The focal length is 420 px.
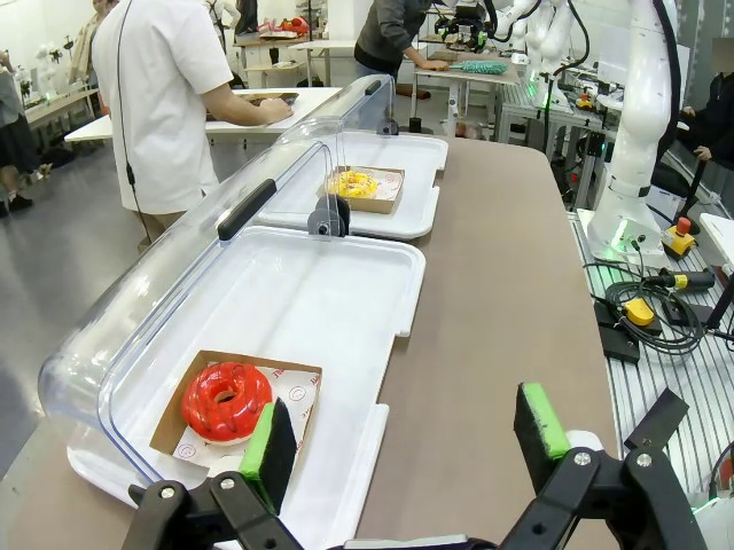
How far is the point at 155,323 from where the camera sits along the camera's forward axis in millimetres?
256

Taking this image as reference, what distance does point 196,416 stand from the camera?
36.0cm

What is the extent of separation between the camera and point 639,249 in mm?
829

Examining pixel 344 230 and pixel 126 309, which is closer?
pixel 126 309

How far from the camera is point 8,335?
1657 millimetres

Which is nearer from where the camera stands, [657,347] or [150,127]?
[657,347]

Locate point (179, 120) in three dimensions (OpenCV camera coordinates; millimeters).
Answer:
(-463, -398, 910)

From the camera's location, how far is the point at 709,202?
2.300m

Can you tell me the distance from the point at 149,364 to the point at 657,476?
1.641ft

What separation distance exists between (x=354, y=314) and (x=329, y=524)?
264 mm

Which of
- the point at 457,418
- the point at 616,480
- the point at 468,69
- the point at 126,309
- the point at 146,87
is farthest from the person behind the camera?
the point at 468,69

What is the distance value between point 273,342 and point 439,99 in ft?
15.861

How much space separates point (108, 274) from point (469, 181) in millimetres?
2103

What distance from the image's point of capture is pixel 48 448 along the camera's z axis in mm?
353

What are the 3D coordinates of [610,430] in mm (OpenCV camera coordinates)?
(266, 162, 377)

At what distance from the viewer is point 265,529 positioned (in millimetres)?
78

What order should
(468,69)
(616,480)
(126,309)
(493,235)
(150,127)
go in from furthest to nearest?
(468,69) > (150,127) > (493,235) > (126,309) > (616,480)

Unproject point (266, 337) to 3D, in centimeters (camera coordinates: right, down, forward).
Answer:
(-11.9, 6.8, 48.8)

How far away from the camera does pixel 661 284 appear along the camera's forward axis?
0.753 meters

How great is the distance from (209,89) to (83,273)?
6.050ft

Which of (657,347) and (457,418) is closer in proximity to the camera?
(457,418)

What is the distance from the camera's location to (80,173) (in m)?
3.349

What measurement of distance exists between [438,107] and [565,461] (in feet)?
15.840
